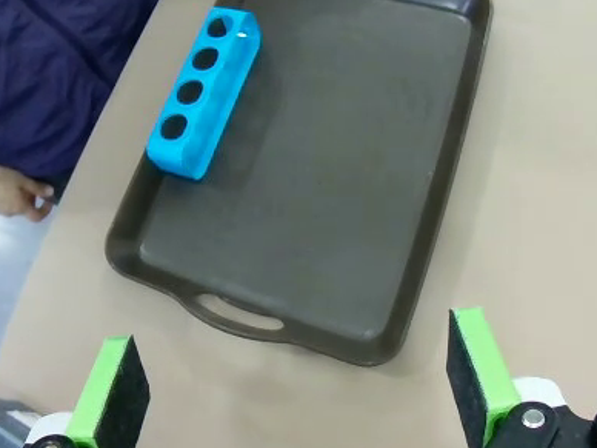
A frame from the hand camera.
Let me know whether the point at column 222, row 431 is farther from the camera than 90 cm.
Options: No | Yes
No
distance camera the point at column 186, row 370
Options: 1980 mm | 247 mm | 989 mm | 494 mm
494 mm
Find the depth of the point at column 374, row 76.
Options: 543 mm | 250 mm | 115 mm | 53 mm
543 mm
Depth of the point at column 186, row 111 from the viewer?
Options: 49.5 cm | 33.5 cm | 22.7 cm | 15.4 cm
49.5 cm
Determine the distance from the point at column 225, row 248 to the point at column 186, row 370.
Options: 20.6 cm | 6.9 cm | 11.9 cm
11.9 cm
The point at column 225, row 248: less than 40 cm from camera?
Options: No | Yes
No
